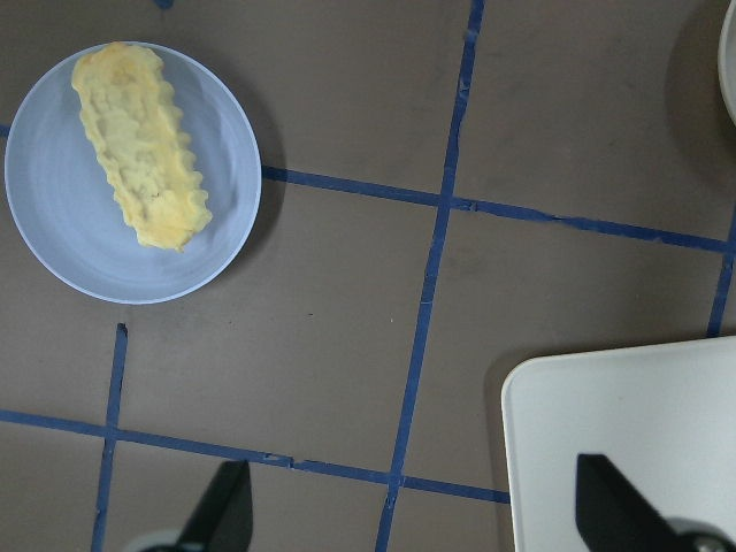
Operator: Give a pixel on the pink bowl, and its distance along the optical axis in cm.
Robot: There isn't a pink bowl in this view.
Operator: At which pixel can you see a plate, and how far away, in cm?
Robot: x=69, y=230, 43.4 cm
